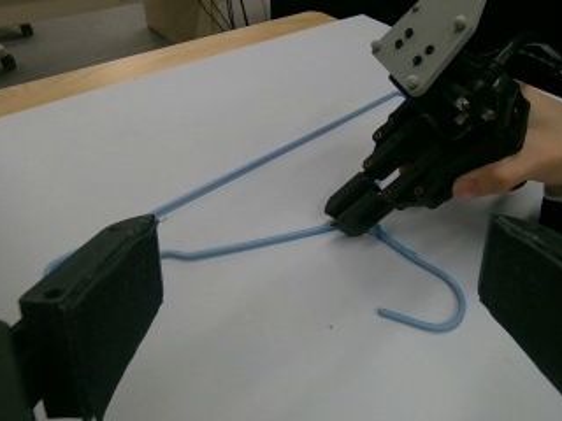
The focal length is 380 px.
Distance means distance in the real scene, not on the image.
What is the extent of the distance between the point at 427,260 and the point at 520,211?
113 mm

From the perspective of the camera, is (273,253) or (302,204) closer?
(273,253)

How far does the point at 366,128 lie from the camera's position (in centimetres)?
38.6

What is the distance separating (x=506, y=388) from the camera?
0.699ft

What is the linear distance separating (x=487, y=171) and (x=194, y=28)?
1679 millimetres

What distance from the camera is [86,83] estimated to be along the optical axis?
44.0cm

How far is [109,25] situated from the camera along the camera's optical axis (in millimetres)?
1859

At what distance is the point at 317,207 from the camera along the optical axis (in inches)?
11.89

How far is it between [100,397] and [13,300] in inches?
8.00

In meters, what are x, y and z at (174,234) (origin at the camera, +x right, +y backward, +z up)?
(-0.076, -0.272, -0.017)

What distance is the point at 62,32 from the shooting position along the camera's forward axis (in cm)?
176.7

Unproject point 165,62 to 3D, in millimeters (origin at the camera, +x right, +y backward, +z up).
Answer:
(-148, -488, 191)

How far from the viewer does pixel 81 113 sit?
0.364 meters

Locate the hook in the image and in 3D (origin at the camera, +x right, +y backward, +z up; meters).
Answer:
(461, 304), at (0.118, -0.248, -0.061)

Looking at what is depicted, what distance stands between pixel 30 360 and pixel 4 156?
322 millimetres

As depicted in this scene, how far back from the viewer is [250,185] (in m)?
0.314

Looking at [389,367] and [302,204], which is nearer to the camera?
[389,367]

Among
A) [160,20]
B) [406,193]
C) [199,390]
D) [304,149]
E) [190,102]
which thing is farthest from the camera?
[160,20]
